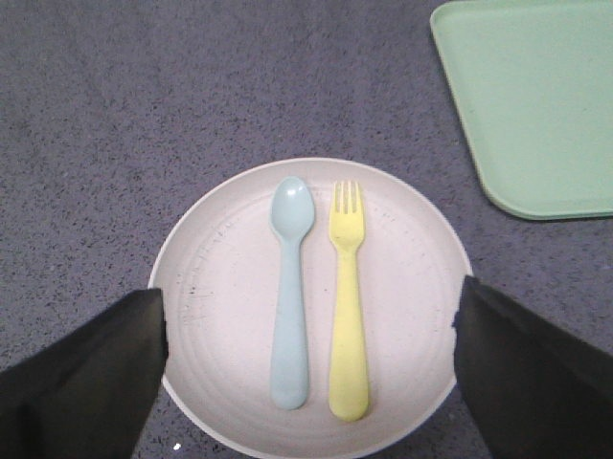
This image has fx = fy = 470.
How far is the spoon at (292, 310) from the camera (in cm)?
32.4
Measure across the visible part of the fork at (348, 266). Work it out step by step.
True size ≈ 16.2 cm
Endpoints: (348, 181), (348, 421)
Size in the image = 421 - 181 = 240 px
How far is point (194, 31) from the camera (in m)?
0.50
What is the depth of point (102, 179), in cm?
38.4
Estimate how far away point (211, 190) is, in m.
0.37
